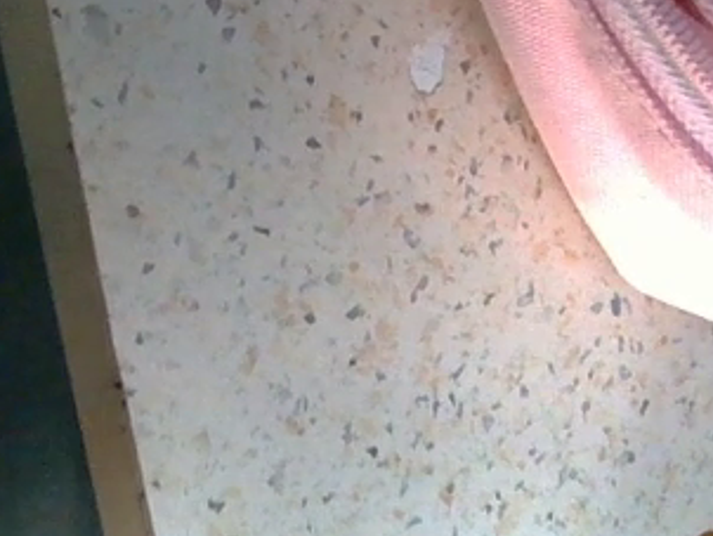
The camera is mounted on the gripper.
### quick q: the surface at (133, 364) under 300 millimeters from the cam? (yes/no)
yes

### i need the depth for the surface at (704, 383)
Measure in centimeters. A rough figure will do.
approx. 22 centimeters

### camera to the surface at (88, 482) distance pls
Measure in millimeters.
approx. 106 millimeters

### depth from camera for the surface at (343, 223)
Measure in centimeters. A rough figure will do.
approx. 14 centimeters

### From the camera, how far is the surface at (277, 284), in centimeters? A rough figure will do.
approx. 14 centimeters

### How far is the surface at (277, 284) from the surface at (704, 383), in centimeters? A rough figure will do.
approx. 12 centimeters

